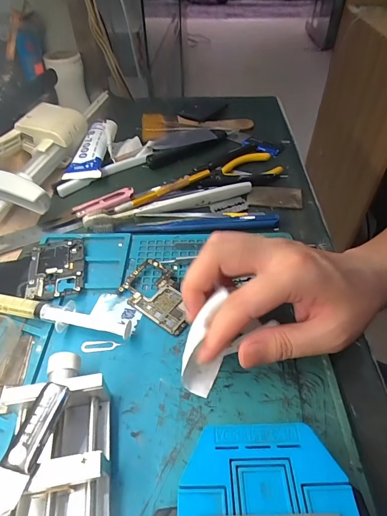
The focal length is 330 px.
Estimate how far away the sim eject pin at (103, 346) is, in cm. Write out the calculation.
Edge pixels: (80, 348), (121, 344)
Physical span ≈ 3.0 cm
Span in pixels = √((121 − 80)² + (348 − 344)²) = 41 px
Depth = focal length × physical span ÷ span in pixels = 330 × 3.0 ÷ 41 = 24.1 cm
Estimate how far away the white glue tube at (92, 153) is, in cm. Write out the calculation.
Edge pixels: (111, 120), (78, 179)
Physical span ≈ 8.6 cm
Span in pixels = √((111 − 78)² + (179 − 120)²) = 68 px
Depth = focal length × physical span ÷ span in pixels = 330 × 8.6 ÷ 68 = 41.7 cm
